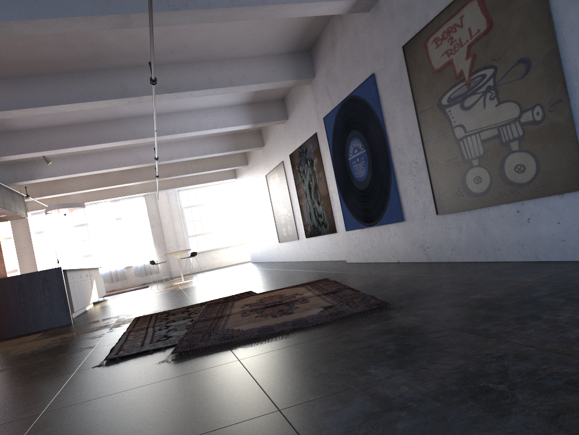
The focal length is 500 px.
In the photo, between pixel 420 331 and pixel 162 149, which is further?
pixel 162 149

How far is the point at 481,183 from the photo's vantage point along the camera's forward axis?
5.21 meters

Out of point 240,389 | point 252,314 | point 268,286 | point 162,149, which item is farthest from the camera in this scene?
point 162,149

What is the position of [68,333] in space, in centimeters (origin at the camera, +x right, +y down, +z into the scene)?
(-329, 142, 681)

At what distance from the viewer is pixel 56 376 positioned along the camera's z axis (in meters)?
3.77

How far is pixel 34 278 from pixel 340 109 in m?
5.75

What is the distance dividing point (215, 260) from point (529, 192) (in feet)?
63.4

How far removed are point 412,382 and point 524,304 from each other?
1.32 metres

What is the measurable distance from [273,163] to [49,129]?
576 centimetres

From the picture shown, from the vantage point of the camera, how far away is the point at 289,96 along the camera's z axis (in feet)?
38.0

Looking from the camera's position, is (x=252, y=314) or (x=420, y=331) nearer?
(x=420, y=331)

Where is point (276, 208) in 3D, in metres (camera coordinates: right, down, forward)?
(-1.01, -0.58, 14.81)

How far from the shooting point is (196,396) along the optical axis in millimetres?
2466

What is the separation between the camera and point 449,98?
17.9 feet

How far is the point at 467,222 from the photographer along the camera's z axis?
18.3 feet

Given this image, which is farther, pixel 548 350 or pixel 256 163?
pixel 256 163

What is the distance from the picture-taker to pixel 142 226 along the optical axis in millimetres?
21805

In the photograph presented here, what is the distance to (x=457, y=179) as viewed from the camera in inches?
220

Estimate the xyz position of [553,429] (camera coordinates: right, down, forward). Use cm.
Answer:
(68, 56, 140)

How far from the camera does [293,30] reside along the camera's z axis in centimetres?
816

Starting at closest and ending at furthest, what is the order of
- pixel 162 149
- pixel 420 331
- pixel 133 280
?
1. pixel 420 331
2. pixel 162 149
3. pixel 133 280

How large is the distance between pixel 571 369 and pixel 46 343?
6062 mm

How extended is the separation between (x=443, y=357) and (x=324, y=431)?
800 mm
